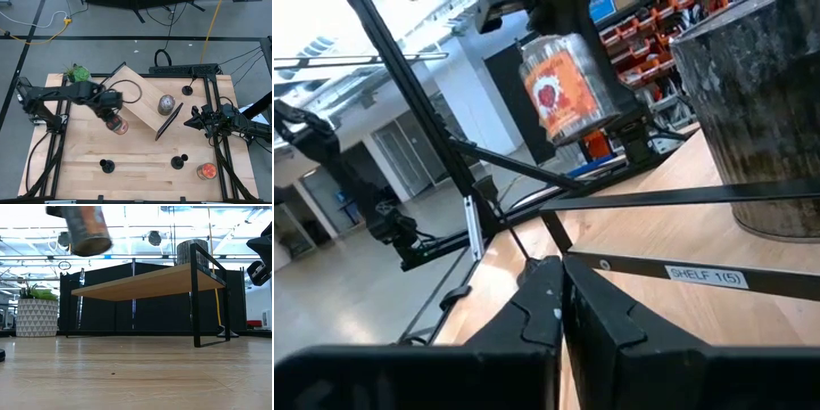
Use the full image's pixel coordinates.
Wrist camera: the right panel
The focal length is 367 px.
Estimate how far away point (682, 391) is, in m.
0.039
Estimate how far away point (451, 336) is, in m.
0.526
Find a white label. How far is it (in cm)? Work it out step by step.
Position in the image: (706, 275)
Opposite edges: (666, 271), (745, 280)
Span in pixels = √((745 - 666)² + (280 - 271)²) = 80 px
True span ≈ 3.4 cm
Depth = focal length × true span / span in pixels = 367 × 3.4 / 80 = 15.6 cm
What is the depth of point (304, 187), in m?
4.937
